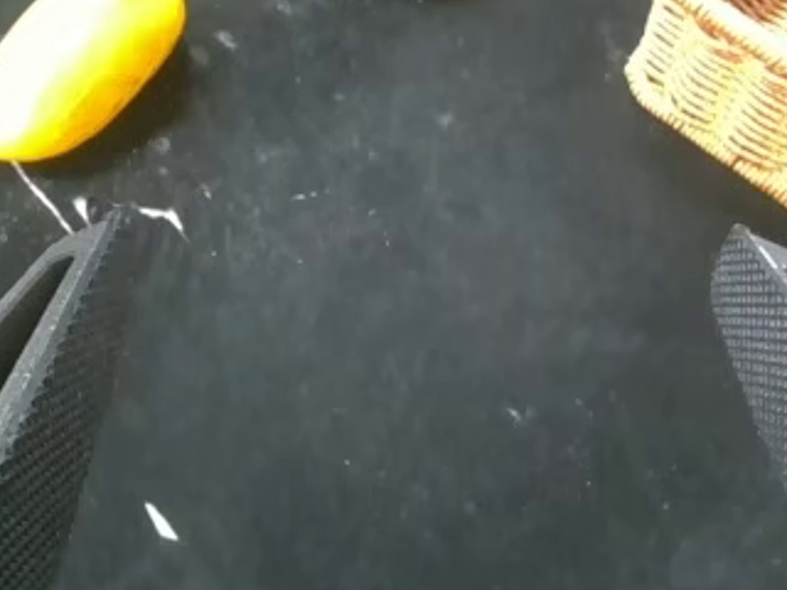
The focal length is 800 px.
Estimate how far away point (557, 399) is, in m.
0.30
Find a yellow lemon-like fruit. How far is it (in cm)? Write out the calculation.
Location: (87, 45)
Opposite edges: (20, 20), (119, 109)
Apparent size = √((119 − 20)² + (109 − 20)²) = 133 px
Real size ≈ 5.9 cm
Distance from the camera = focal length × real size / apparent size = 800 × 5.9 / 133 = 35.5 cm
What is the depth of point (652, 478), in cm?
28.4
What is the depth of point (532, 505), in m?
0.28
